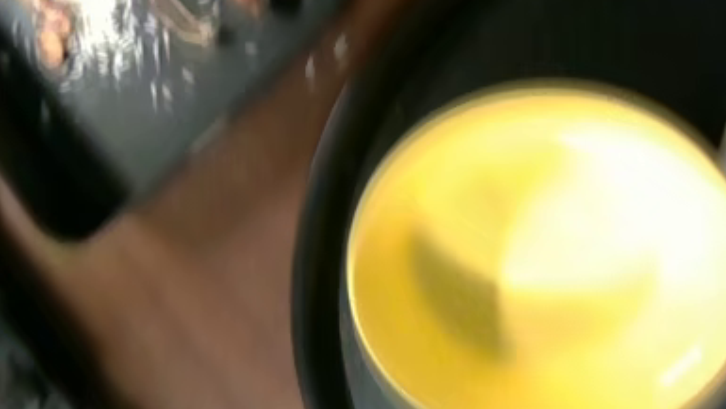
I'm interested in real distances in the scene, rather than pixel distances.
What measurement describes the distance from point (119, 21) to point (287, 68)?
0.09 m

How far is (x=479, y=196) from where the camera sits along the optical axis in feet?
0.80

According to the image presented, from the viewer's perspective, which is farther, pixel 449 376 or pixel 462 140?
pixel 449 376

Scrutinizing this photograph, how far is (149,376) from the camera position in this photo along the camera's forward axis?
1.033 ft

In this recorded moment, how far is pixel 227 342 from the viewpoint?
298mm

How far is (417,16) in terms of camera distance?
9.25 inches

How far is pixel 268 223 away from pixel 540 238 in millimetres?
115

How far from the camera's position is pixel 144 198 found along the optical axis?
0.966 ft

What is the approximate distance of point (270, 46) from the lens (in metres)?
0.26

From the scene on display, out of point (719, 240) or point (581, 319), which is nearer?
point (719, 240)

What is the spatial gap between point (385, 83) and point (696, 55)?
0.10 meters

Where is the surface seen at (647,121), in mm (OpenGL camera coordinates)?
(79, 23, -187)

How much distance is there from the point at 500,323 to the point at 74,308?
226mm

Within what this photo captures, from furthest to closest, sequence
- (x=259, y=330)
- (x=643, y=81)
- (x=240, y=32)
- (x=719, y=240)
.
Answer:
(x=259, y=330) → (x=240, y=32) → (x=643, y=81) → (x=719, y=240)

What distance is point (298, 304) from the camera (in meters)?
0.26

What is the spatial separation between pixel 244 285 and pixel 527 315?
12.7 cm

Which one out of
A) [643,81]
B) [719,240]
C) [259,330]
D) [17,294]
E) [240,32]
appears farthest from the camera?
[17,294]

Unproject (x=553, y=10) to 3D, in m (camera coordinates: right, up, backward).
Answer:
(0.066, 0.069, -0.235)

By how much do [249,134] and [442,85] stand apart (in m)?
0.09

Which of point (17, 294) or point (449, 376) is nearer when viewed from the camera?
point (449, 376)

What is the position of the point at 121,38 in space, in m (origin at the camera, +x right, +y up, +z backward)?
(-0.113, 0.078, -0.278)

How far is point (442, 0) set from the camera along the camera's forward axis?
0.23m

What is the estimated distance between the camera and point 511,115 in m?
0.20
